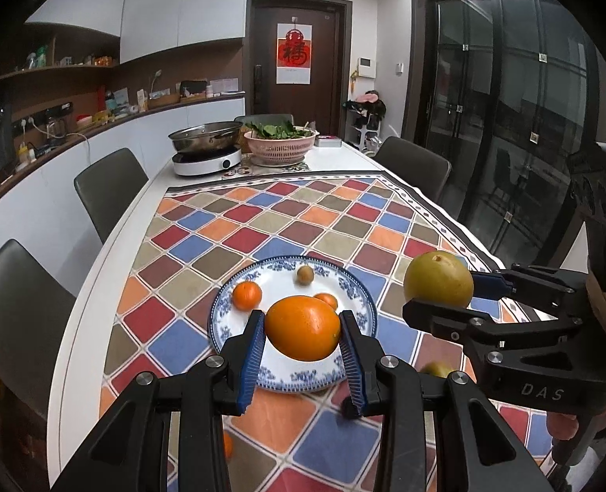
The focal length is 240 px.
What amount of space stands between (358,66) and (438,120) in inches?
37.66

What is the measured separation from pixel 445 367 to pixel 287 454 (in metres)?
0.185

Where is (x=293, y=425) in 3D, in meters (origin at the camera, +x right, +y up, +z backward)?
(-0.009, -0.181, -0.195)

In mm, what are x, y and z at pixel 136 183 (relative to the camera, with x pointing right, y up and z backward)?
(-661, 257, -771)

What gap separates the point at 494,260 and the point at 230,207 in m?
0.631

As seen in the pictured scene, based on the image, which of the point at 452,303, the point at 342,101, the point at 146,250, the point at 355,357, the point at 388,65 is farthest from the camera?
the point at 342,101

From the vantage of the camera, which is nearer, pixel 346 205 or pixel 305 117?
pixel 346 205

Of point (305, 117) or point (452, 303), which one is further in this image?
point (305, 117)

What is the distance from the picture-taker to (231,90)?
1663mm

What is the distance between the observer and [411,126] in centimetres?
164.6

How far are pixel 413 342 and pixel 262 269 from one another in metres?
0.244

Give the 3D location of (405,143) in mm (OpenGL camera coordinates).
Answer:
(397, 404, -821)

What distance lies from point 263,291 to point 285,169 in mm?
532

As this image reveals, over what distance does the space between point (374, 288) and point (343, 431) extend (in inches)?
8.49

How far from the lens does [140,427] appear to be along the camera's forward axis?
0.132ft

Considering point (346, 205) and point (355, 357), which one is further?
point (346, 205)

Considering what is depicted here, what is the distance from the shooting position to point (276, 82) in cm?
189.1

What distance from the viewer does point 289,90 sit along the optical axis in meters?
1.975

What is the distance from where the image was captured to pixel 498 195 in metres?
1.058

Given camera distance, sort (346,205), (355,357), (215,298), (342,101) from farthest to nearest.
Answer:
(342,101) > (346,205) > (215,298) > (355,357)

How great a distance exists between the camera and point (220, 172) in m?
0.753

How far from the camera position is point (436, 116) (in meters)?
1.467

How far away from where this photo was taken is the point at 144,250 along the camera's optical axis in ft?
1.344
